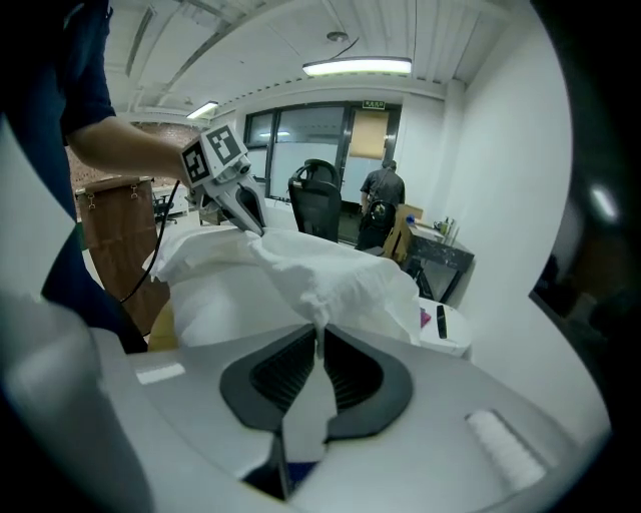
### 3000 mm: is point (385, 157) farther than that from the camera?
no

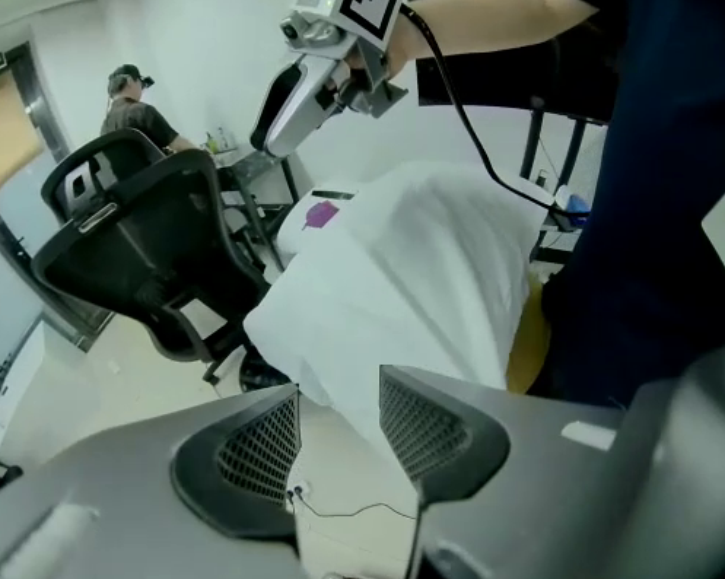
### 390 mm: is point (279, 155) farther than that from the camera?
no

